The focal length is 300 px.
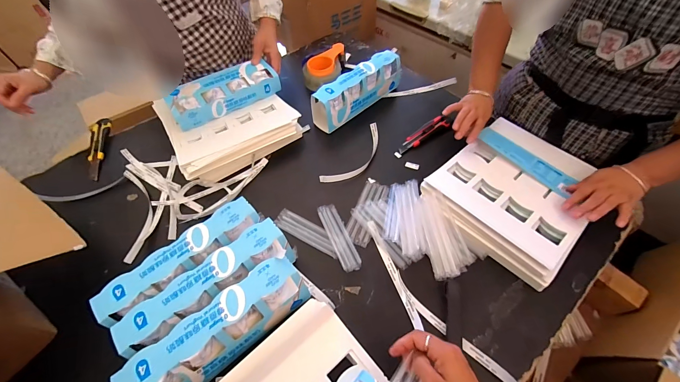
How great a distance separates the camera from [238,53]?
0.86m

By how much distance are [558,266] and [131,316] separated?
692 mm

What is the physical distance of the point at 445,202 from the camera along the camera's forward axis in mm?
573

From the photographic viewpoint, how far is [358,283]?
1.777ft

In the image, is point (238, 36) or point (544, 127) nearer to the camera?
point (544, 127)

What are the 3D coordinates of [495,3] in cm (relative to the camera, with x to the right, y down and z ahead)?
(33.4, -40.4, 63.4)

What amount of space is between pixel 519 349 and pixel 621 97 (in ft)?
1.61

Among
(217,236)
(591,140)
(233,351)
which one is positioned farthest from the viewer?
(591,140)

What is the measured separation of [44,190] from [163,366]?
1.714 ft

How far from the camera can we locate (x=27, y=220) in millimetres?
483

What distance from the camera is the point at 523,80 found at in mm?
676

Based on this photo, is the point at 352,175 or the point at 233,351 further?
the point at 352,175

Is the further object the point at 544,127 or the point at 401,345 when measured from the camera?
the point at 544,127

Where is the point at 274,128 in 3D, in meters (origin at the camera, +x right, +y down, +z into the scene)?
(-0.152, -0.145, 0.689)

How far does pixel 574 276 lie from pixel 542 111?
13.75 inches

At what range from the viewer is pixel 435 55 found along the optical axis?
3.761 ft

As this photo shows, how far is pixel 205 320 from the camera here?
42.0 cm

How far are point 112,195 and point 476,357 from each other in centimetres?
78.3

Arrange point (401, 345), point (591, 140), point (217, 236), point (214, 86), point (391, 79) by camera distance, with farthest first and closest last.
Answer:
point (391, 79)
point (214, 86)
point (591, 140)
point (217, 236)
point (401, 345)

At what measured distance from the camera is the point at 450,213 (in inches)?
21.94

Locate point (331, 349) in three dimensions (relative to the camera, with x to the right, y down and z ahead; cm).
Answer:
(-1.3, 24.1, 45.0)

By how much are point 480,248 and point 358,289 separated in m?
0.24

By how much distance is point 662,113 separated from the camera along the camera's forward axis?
0.55 m
